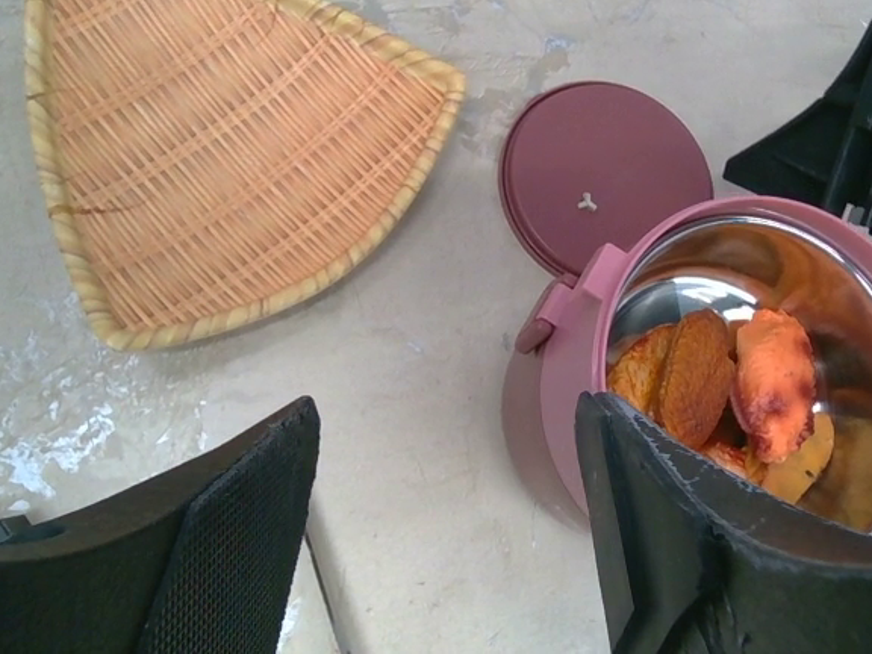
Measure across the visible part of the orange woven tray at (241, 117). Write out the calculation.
Actual span ≈ 20.5 cm
Edges: (32, 138), (445, 138)
Span in pixels = 445 - 32 = 413 px
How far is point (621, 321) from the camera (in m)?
0.274
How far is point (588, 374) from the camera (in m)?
0.226
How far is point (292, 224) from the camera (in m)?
0.361
